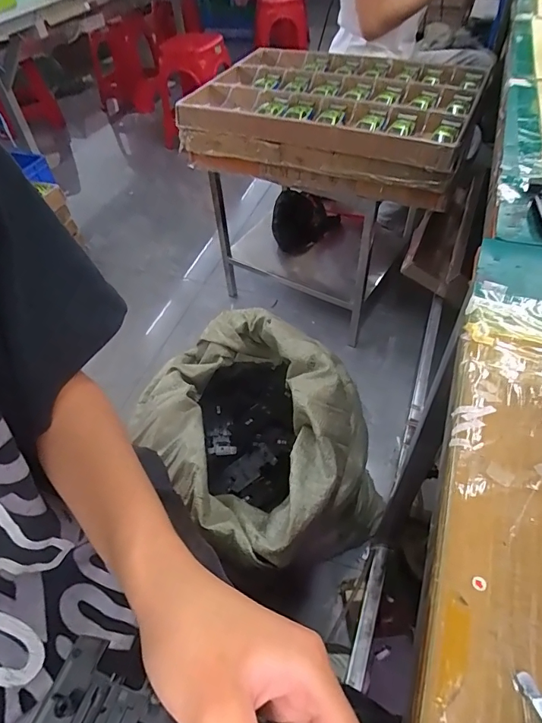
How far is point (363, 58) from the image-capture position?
110.8 cm

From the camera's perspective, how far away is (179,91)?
2093mm

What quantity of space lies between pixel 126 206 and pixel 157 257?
1.411 ft

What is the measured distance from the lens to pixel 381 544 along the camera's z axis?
2.560ft

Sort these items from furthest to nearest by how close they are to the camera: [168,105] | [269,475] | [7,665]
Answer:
[168,105] → [269,475] → [7,665]

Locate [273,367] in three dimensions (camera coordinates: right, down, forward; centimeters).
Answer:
(0.6, 1.4, 90.4)

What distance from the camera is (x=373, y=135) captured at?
84.8cm

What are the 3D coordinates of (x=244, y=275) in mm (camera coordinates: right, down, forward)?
(-87, -287, 1439)

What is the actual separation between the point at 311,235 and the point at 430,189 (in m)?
0.59

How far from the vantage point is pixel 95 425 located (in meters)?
0.29

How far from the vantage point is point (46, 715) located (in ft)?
0.56

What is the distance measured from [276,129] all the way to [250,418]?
61.3 cm

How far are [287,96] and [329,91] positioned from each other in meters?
0.10

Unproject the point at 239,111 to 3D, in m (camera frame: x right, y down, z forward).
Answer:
(-0.069, -0.551, 0.952)

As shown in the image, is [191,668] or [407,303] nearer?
[191,668]

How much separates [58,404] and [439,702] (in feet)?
0.90

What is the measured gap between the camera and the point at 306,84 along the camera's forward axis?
104.3cm

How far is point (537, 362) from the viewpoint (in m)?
0.28

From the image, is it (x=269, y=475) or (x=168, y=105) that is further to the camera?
(x=168, y=105)

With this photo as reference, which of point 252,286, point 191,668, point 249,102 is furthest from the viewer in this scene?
point 252,286

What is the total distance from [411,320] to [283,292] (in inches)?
16.19

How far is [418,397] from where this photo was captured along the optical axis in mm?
1017

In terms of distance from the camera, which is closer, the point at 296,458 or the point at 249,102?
the point at 296,458
